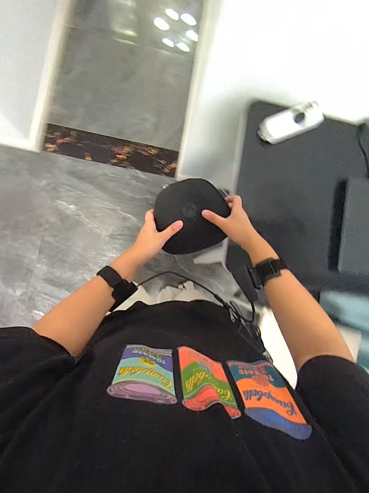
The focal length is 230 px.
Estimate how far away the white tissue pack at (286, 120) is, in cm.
63.1
